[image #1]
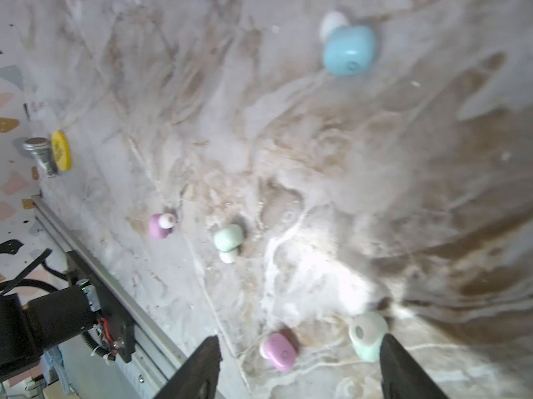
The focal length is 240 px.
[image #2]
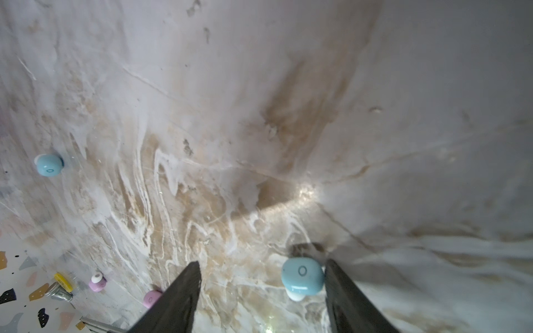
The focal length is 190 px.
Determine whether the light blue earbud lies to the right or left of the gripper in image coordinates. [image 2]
left
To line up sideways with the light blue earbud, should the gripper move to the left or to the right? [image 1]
right
